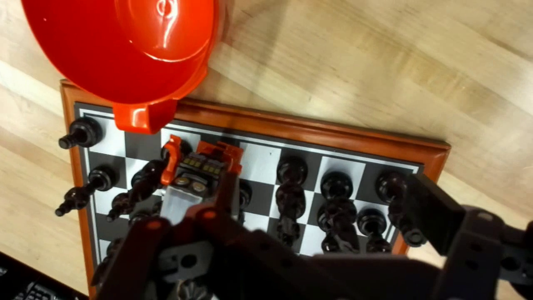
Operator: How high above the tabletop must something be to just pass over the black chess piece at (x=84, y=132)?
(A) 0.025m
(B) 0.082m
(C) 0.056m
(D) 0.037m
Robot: C
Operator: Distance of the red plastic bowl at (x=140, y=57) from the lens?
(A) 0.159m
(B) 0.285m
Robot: B
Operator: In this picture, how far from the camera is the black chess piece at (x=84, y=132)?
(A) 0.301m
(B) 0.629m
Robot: A
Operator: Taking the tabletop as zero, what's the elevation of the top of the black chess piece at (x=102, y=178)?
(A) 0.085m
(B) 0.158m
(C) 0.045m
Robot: A
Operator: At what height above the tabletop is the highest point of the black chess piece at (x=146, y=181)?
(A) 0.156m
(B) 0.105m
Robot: B
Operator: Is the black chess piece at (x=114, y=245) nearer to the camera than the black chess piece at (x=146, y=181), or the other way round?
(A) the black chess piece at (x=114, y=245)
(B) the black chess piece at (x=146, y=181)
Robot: B
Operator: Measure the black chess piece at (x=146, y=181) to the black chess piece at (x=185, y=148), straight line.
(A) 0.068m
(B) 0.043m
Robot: A
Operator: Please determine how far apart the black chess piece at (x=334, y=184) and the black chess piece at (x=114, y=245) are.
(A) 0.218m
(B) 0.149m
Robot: A
